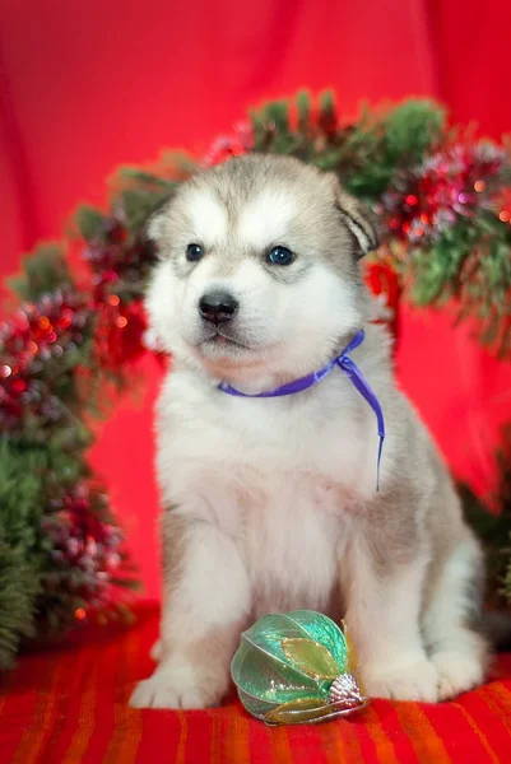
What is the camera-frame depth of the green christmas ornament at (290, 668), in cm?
194.6
